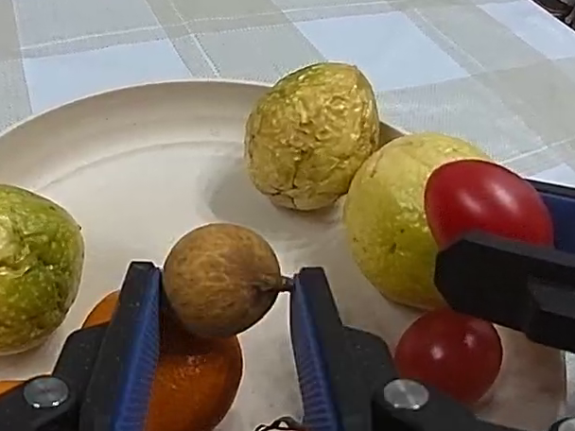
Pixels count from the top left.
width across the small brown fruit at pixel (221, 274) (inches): 0.9
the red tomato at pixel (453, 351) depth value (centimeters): 13.7
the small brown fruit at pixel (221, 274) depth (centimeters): 11.1
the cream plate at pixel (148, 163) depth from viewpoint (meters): 0.212
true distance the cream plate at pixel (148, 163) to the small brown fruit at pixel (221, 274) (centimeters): 10.7
